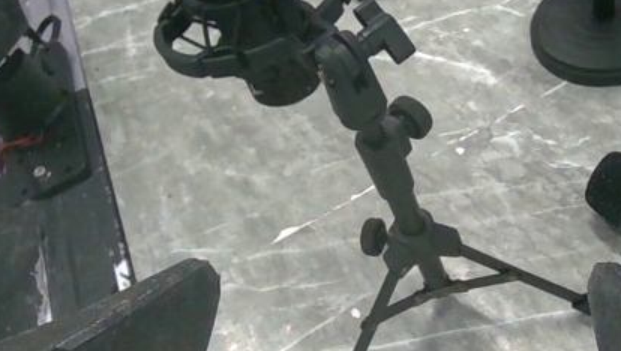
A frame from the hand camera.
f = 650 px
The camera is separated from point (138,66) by 66.4 centimeters.
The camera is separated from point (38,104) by 61.8 centimeters.
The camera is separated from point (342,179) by 49.5 centimeters.
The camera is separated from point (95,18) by 74.1 centimeters.
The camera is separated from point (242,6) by 27.8 centimeters.
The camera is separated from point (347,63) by 26.4 centimeters.
